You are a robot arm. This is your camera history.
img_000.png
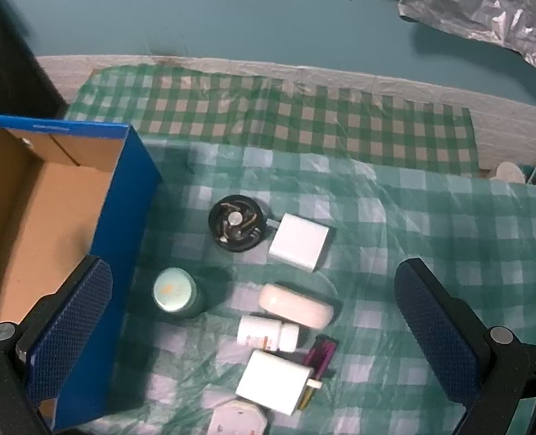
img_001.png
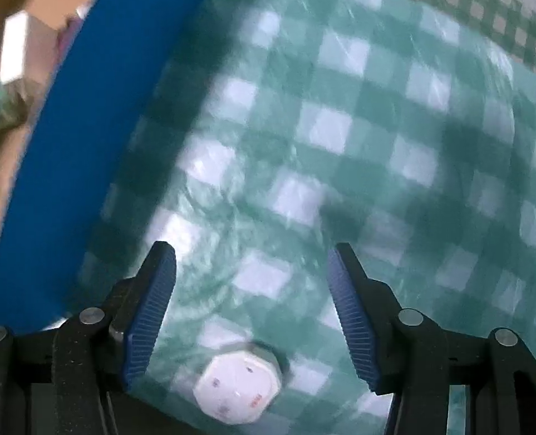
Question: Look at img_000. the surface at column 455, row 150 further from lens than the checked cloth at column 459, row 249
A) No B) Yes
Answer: B

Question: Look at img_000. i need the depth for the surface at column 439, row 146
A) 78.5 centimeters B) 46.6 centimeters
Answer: A

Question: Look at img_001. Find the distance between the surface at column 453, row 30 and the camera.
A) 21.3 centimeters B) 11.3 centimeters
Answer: A

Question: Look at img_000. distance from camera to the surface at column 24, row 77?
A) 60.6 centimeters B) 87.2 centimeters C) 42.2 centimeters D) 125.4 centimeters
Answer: B

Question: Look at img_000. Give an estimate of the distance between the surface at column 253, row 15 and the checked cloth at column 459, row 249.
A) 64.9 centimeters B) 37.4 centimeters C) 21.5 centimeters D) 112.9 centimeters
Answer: A

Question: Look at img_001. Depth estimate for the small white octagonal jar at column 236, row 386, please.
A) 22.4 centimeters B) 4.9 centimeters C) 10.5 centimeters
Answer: A

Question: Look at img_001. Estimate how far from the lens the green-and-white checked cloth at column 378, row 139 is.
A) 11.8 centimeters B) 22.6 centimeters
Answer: B

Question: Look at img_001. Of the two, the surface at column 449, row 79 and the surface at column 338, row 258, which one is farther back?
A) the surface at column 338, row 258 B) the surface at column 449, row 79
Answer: B

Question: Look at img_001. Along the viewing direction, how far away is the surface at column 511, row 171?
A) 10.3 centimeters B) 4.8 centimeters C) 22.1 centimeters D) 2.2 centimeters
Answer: C

